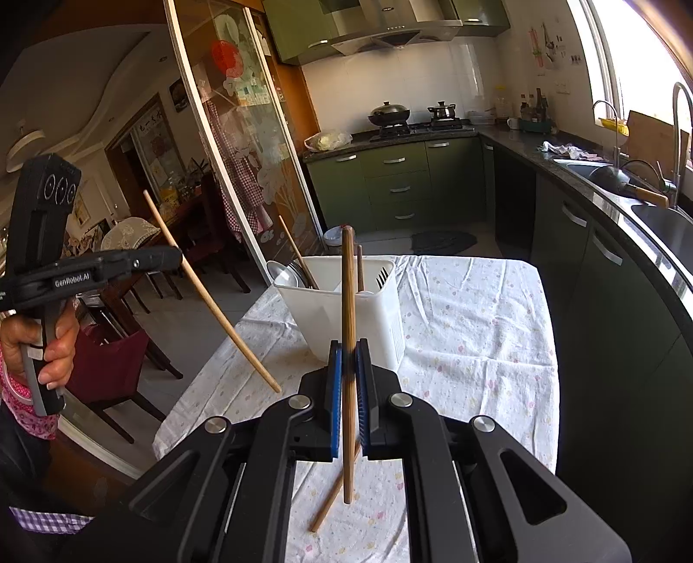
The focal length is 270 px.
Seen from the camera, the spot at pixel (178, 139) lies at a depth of 2.39 meters.
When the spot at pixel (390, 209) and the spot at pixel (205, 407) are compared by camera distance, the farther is the spot at pixel (390, 209).
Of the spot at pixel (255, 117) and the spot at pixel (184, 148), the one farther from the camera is the spot at pixel (184, 148).
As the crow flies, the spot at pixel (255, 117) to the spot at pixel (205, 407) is 1.54 meters.
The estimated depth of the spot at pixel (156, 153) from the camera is 2.60 meters.
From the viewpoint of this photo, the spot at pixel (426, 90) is 1.70 meters away.
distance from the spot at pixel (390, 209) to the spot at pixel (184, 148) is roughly 2.54 meters
